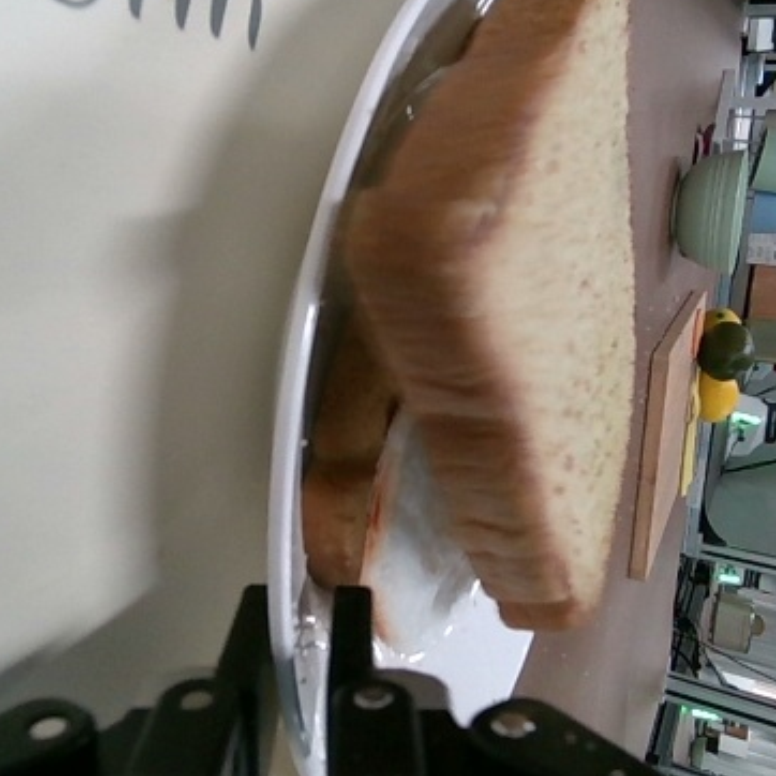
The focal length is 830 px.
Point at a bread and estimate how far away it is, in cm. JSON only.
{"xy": [489, 251], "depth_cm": 11.3}
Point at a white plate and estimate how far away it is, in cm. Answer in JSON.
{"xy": [479, 654], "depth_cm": 24.5}
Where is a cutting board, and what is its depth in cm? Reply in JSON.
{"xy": [661, 444], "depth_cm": 81.5}
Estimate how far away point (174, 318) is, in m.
0.15
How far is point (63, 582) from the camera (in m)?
0.13
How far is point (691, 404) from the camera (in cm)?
103.9
